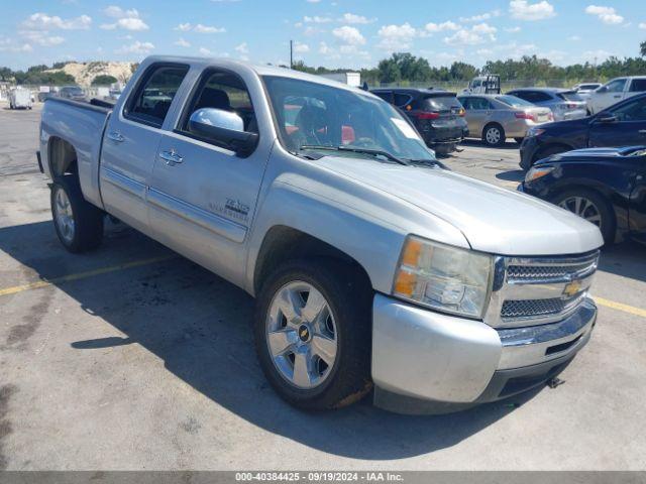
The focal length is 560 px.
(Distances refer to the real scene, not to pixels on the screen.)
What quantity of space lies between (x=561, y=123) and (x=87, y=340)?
895 centimetres

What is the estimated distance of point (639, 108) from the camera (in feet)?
31.4

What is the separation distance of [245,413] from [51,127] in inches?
157

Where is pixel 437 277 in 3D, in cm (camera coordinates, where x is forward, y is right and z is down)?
(258, 53, 16)

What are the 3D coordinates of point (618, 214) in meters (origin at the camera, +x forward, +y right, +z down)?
(5.85, 3.08, -0.29)

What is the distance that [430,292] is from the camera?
8.48ft

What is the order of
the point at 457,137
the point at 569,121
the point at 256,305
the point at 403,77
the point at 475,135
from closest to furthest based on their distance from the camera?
the point at 256,305 → the point at 569,121 → the point at 457,137 → the point at 475,135 → the point at 403,77

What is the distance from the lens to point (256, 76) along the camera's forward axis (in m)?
3.78

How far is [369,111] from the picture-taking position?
14.0 feet

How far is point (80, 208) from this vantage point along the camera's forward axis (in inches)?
207

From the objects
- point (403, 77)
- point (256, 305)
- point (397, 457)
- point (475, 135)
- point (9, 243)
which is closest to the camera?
point (397, 457)

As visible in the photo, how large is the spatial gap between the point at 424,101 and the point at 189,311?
11682 mm

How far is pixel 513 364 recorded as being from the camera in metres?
2.66

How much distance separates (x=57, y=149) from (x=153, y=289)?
2176 millimetres

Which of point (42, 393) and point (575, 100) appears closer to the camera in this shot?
point (42, 393)

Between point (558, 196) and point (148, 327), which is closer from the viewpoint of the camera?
point (148, 327)

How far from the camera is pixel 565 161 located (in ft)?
20.6

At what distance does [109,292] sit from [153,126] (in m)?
1.44

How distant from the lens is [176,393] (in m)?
3.24

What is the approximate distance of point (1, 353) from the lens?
3637 mm

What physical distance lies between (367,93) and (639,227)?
322 centimetres

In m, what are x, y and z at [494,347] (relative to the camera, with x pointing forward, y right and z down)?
(2.57, 0.78, 0.48)

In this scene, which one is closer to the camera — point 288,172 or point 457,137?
point 288,172
